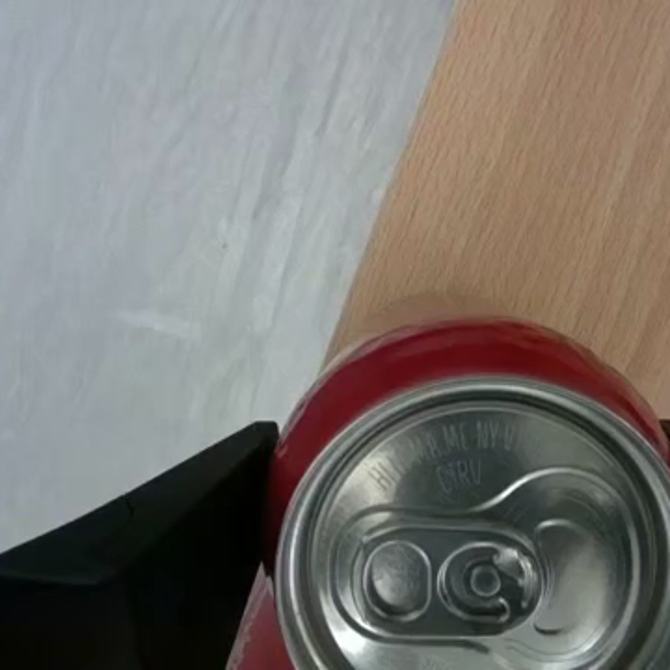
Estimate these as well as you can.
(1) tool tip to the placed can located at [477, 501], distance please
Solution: Right now, the placed can located at [477, 501] is 3.2 centimetres from the gripper tips.
